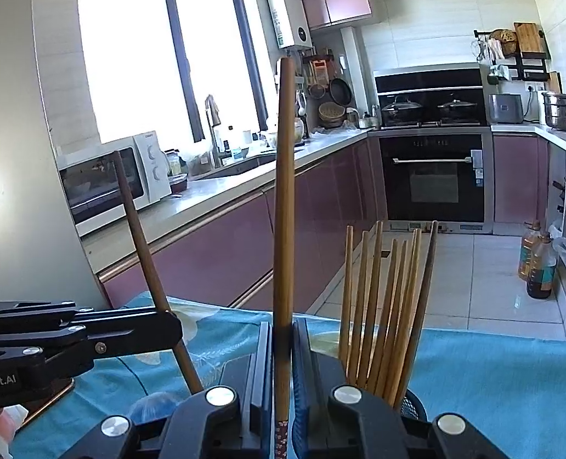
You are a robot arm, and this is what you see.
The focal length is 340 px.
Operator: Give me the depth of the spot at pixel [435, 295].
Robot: Looks like 1.7 metres.
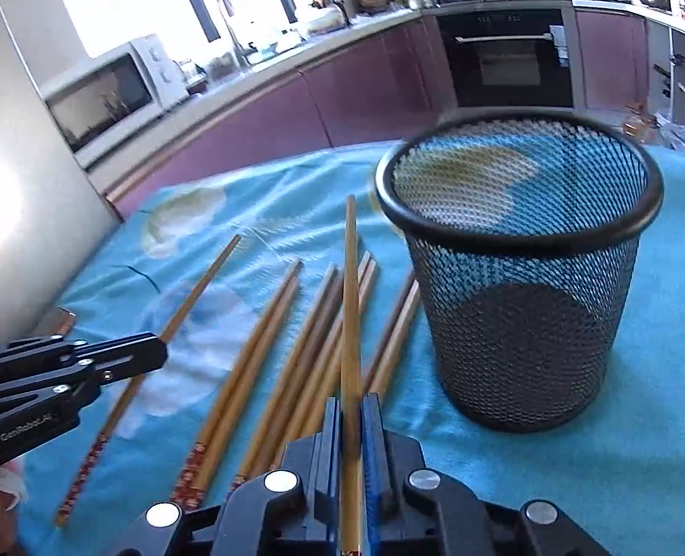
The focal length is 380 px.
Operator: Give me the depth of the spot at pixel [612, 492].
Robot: Looks like 0.1 metres.
